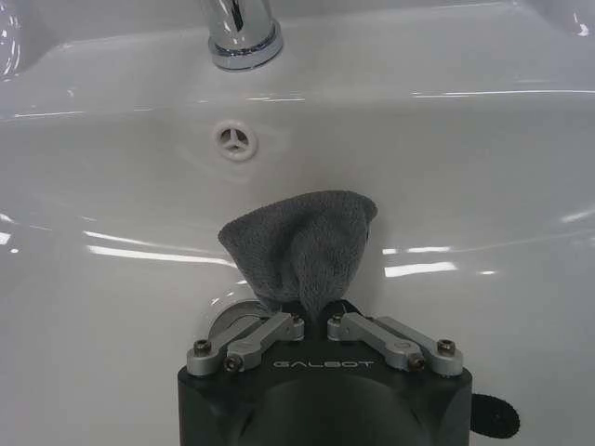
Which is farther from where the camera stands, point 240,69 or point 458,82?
point 240,69

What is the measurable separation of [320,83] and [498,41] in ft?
0.35

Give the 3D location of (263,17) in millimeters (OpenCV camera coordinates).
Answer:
(-18, -128, 222)

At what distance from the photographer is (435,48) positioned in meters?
0.21

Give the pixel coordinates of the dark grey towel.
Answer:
(302, 249)

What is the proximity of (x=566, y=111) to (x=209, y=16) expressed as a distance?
0.20 m

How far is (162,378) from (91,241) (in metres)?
0.13

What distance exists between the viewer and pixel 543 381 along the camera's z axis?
21.0 centimetres

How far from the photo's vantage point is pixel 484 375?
0.22m

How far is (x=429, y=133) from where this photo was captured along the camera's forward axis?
0.20m

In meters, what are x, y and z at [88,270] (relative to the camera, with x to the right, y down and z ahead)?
(-0.167, 0.037, 0.295)

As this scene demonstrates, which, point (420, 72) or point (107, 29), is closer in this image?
point (420, 72)

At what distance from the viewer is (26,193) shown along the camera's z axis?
276 millimetres

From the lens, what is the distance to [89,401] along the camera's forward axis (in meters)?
0.25

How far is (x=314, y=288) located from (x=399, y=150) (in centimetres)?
9.8

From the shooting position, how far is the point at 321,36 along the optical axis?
9.38 inches

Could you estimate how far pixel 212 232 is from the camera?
27.8 centimetres

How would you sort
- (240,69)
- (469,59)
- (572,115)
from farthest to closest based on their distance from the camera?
(240,69) > (469,59) > (572,115)
